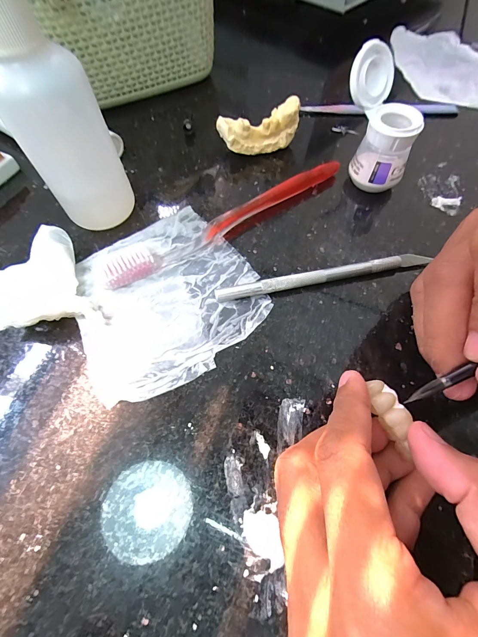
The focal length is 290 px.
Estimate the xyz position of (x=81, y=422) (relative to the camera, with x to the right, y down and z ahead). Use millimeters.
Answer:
(-79, 52, 145)

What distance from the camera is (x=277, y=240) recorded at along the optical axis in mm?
198

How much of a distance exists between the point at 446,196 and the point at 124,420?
26.3cm

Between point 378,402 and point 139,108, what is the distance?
32.2cm

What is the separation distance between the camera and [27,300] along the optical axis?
6.47 inches

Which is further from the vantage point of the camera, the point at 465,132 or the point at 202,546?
the point at 465,132

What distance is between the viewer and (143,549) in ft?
0.399

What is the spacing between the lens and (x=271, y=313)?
0.566 feet

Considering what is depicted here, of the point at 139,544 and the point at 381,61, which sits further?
the point at 381,61

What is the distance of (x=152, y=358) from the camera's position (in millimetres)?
161

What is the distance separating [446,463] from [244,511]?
0.082 meters

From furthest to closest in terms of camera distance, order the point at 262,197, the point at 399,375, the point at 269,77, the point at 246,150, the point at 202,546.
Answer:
the point at 269,77
the point at 246,150
the point at 262,197
the point at 399,375
the point at 202,546

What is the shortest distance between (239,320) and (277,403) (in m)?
0.052

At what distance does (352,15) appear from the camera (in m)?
0.378

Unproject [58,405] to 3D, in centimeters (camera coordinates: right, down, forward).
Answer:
(-9.3, 4.5, 15.0)

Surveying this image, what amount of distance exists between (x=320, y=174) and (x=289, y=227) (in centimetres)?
5.4

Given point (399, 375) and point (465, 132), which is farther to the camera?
point (465, 132)

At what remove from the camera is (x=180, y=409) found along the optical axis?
14.8cm

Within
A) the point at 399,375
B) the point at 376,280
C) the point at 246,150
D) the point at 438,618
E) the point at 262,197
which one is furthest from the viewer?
the point at 246,150

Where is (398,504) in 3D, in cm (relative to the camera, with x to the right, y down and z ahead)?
(6.5, 7.6, 11.8)

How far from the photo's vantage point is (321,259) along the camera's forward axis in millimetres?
190

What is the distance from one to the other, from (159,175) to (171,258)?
0.088 meters

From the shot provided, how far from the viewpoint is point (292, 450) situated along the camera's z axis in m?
0.111
